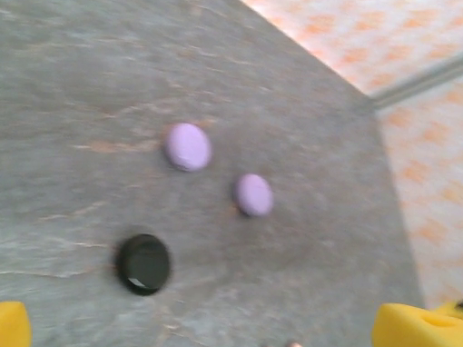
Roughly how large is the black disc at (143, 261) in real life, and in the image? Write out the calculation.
True size ≈ 4.6 cm
Edges: (143, 234), (143, 294)
Apparent size = 294 - 234 = 60 px
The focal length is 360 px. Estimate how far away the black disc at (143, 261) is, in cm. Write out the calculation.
Depth = focal length * true size / apparent size = 360 * 4.6 / 60 = 27.6 cm
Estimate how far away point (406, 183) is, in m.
0.830
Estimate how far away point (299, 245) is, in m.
0.466
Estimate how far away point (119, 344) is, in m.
0.267
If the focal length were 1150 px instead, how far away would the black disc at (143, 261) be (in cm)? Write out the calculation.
Depth = focal length * true size / apparent size = 1150 * 4.6 / 60 = 88.2 cm
